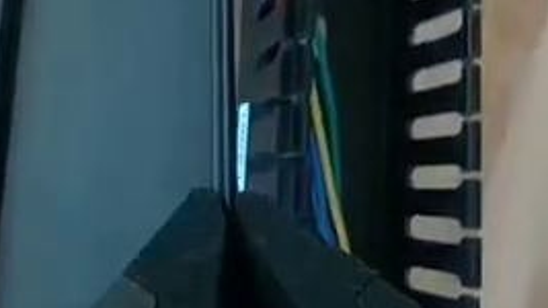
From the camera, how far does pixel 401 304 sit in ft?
0.236

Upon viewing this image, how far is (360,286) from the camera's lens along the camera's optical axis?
0.247 ft

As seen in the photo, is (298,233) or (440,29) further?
(440,29)

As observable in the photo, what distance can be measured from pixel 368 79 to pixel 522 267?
8.3 centimetres

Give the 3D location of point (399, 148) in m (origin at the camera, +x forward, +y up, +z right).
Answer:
(0.227, 0.002, 0.039)

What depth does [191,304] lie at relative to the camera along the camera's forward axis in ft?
0.223

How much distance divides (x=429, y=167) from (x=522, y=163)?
0.128 feet

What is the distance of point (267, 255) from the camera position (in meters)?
0.083

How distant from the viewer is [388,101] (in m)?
0.229

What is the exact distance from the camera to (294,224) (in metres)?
0.092

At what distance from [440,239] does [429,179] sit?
1.9 cm

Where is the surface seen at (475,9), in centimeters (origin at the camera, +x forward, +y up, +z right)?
(21.7, 4.5, 6.1)

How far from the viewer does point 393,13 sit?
0.759 feet

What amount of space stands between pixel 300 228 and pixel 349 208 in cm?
12.8

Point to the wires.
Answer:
(325, 152)

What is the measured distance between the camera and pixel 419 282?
0.224m
